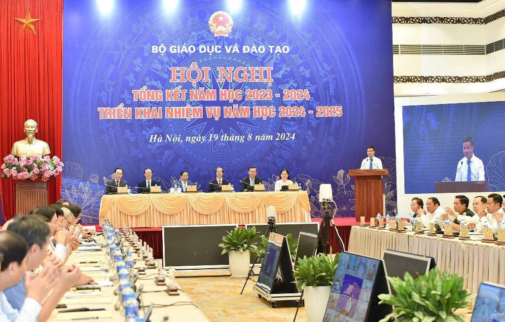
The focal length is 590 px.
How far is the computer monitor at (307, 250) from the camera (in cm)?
626.6
